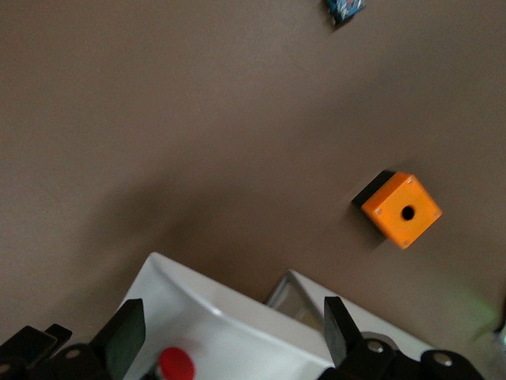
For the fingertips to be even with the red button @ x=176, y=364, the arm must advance 10.4 cm.
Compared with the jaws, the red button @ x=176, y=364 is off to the left.
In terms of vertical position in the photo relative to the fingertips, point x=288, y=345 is further down.
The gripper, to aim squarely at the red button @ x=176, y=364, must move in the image down.
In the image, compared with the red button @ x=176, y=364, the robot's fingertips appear higher.
